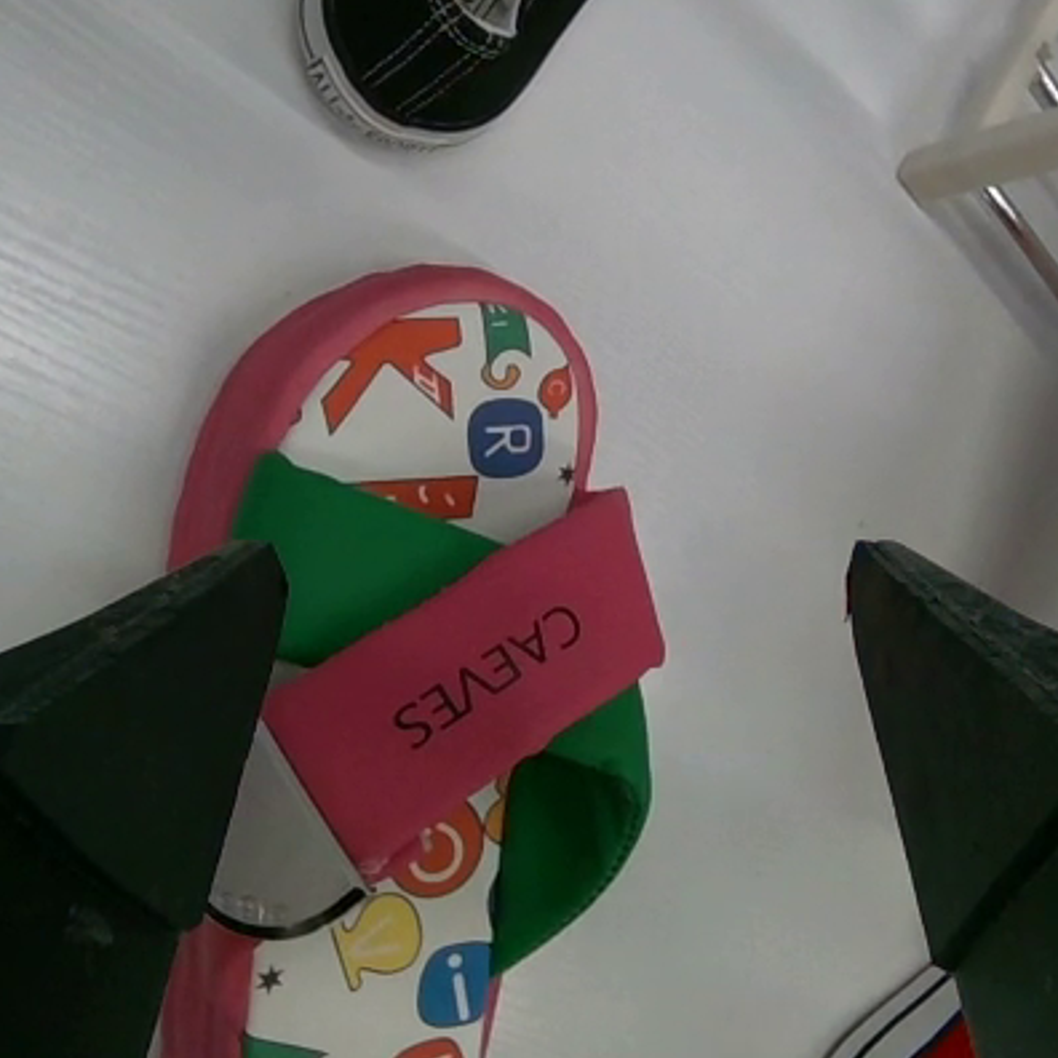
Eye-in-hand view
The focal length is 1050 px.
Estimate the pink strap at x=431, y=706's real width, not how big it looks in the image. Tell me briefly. Close to 4.1 cm.
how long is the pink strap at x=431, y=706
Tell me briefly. Approximately 9.1 cm.
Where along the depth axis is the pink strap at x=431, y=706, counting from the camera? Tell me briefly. Somewhere near 22.9 cm.
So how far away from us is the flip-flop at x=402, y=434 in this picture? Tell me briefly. Approximately 26.5 cm.
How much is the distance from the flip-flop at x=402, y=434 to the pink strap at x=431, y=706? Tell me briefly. Straight line: 7.1 cm.
